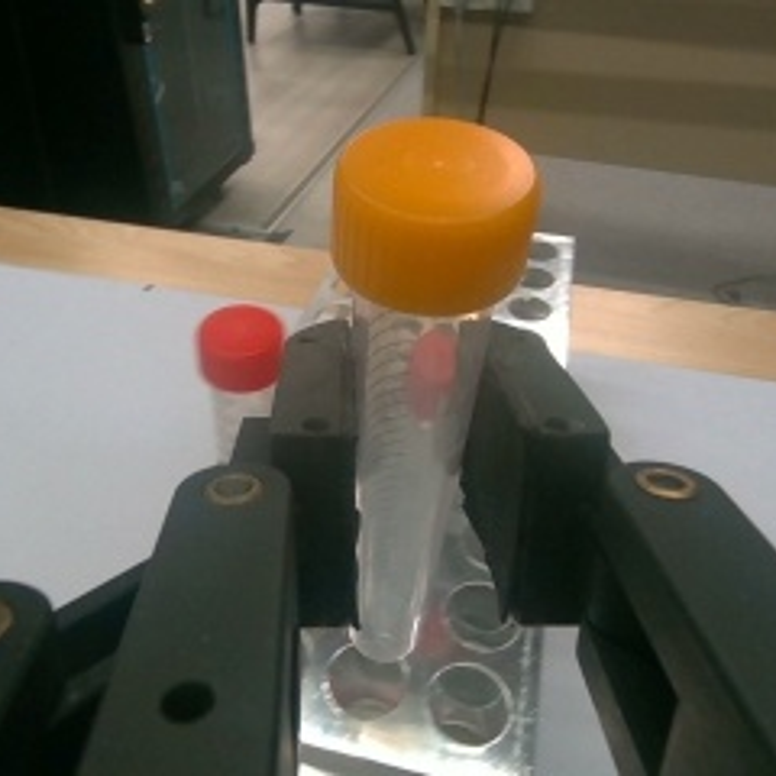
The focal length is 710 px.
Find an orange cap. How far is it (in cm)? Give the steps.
Location: (438, 182)
Edge pixels: (335, 205), (531, 227)
Apparent size = sqrt((531 - 335)**2 + (227 - 205)**2) = 197 px
Real size ~ 1.9 cm
Distance from the camera = focal length * real size / apparent size = 710 * 1.9 / 197 = 6.8 cm
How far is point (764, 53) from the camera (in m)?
1.172
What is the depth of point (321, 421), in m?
0.080
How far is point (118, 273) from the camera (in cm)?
47.3
